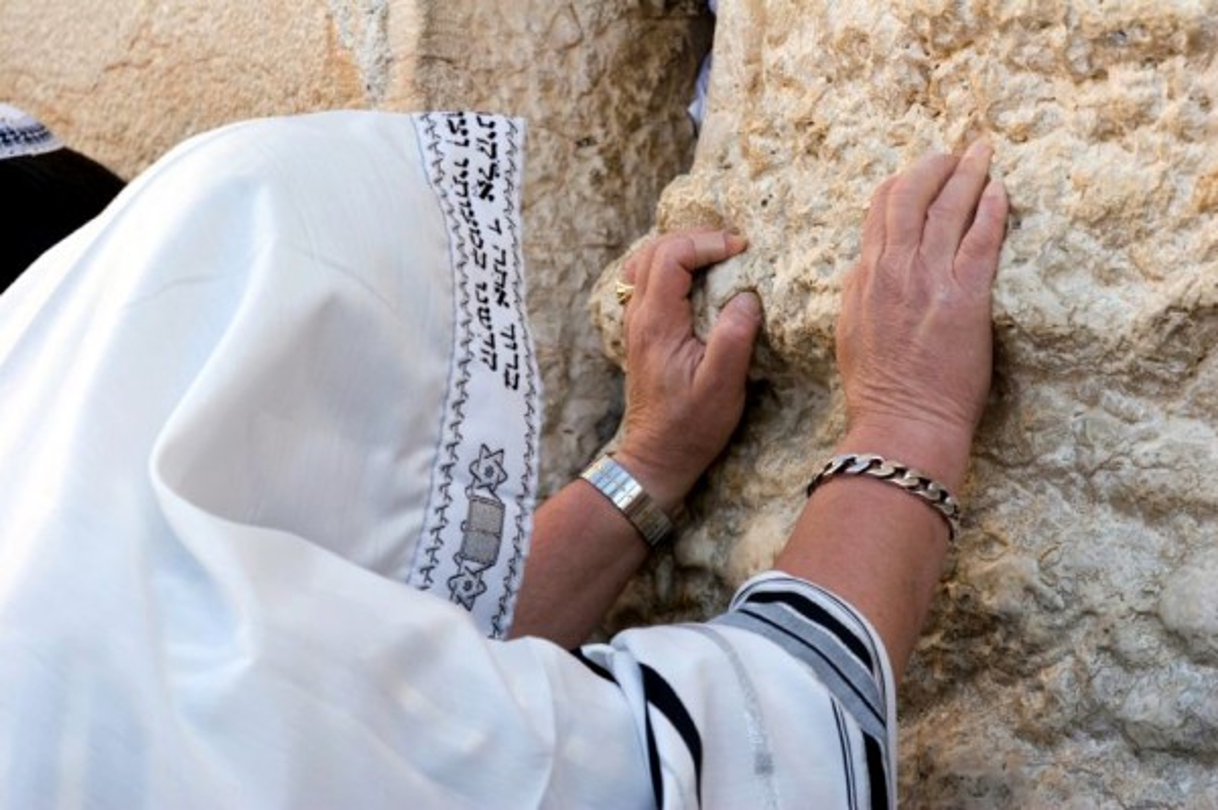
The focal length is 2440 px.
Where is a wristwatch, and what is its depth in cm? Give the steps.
Position in the image: (628, 498)
Edge pixels: (593, 461), (664, 536)
Size in pixels = √((664 − 593)² + (536 − 461)²) = 103 px
True size ≈ 6.3 cm
Depth = focal length × true size ÷ size in pixels = 2440 × 6.3 ÷ 103 = 149.2 cm
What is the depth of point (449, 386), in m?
1.22
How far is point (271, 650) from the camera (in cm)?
110.6
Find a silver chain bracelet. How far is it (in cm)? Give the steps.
Position in the image: (896, 478)
Edge pixels: (829, 459), (959, 506)
Size in pixels = √((959 − 829)² + (506 − 459)²) = 138 px
True size ≈ 7.2 cm
Depth = focal length × true size ÷ size in pixels = 2440 × 7.2 ÷ 138 = 127.3 cm
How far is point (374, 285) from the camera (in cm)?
119.8
